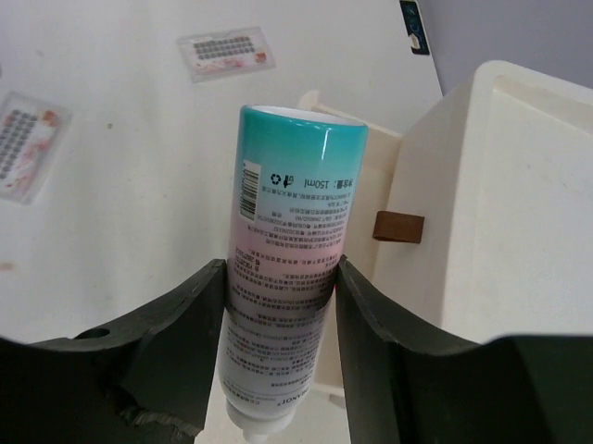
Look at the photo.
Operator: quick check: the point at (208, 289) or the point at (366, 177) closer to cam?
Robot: The point at (208, 289)
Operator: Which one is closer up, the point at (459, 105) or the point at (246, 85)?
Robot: The point at (459, 105)
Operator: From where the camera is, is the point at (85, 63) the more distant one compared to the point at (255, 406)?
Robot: Yes
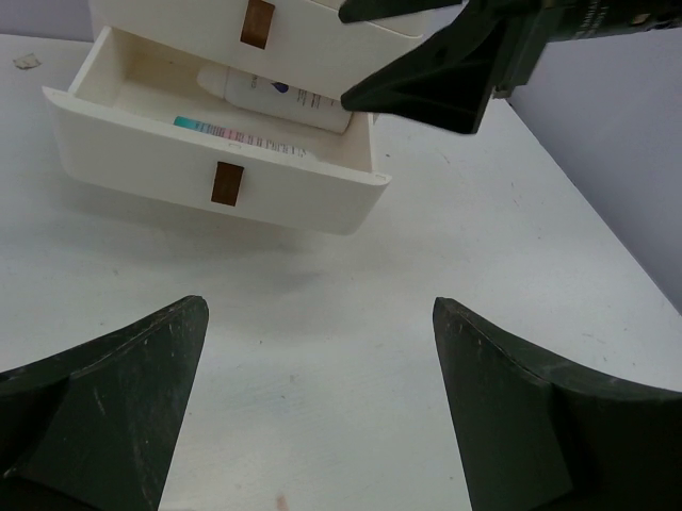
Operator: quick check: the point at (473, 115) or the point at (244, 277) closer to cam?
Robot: The point at (473, 115)
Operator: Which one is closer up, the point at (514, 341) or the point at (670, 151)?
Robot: The point at (514, 341)
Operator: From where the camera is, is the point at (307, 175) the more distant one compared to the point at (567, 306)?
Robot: No
